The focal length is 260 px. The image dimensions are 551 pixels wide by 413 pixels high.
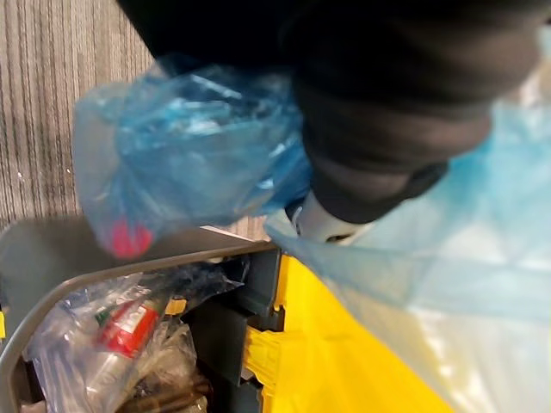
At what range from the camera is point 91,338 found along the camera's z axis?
0.304 meters

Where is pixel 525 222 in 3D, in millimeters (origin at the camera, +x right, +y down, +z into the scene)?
(123, 5, 132)

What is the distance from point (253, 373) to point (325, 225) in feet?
1.216

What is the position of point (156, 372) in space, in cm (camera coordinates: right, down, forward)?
(-19.1, 23.9, 38.3)

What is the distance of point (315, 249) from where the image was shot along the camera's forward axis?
11.9 cm

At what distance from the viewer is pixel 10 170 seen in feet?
1.287

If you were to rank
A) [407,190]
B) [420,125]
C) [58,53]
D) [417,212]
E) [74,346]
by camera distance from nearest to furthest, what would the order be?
[420,125], [407,190], [417,212], [74,346], [58,53]

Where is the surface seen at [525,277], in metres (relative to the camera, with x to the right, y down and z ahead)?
(0.124, 0.034, 0.133)

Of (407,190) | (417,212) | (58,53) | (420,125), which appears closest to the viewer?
(420,125)

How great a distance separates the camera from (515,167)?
13.1 centimetres

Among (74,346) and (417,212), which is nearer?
(417,212)

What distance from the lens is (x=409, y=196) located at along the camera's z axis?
0.254 ft

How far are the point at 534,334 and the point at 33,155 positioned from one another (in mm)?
621

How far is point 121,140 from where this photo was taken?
0.289ft

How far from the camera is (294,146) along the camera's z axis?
8.2cm

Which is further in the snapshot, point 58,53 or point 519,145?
point 58,53

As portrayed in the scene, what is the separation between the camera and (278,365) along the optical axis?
0.350 m

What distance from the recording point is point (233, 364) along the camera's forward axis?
0.385 metres

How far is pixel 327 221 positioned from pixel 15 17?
1.888 feet

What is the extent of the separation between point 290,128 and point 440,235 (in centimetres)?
9.8

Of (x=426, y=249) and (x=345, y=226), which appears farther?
(x=426, y=249)

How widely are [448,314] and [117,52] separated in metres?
0.621
